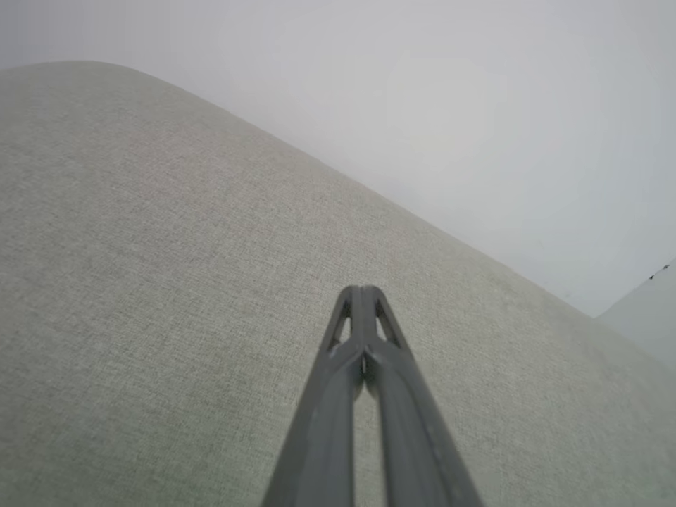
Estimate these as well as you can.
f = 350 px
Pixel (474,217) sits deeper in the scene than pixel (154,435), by 51.0 cm.
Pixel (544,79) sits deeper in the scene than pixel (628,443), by 22.0 cm.
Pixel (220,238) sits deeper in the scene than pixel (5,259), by 7.5 cm.
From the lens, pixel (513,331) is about 34.5 cm away.
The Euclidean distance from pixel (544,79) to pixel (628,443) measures 51.4 cm.
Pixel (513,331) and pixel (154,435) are 31.8 cm apart.
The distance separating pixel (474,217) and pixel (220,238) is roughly 54.9 cm.
